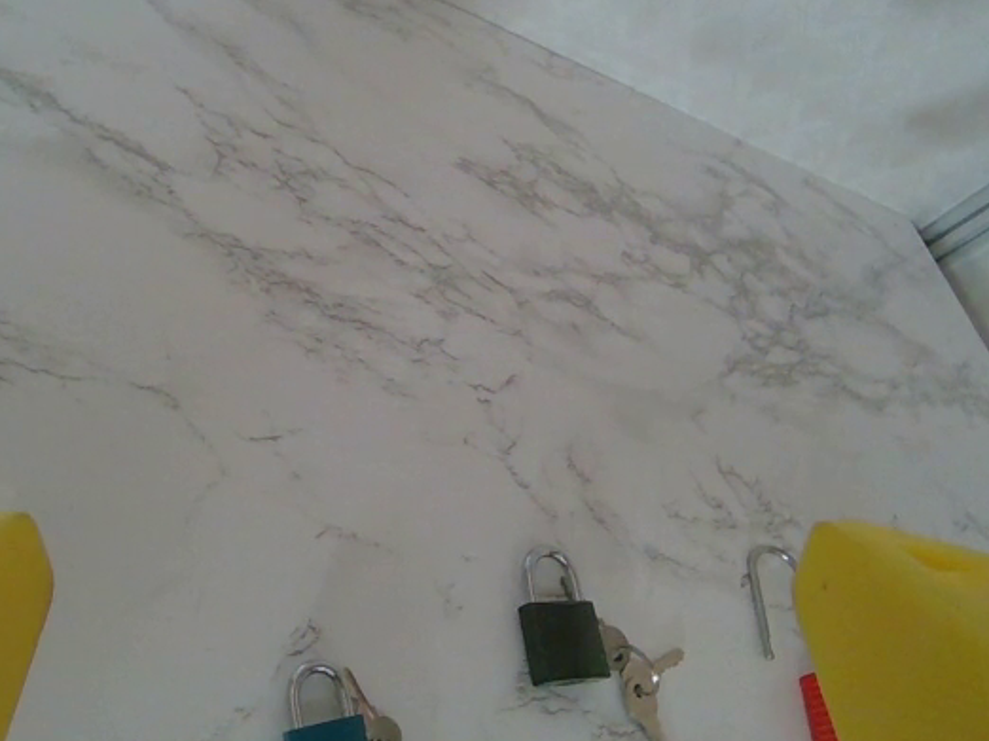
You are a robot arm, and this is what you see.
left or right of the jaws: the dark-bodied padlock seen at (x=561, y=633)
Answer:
right
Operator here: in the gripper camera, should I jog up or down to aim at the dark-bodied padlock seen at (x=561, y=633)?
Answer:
down
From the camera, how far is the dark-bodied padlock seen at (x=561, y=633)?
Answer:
approximately 27.2 cm
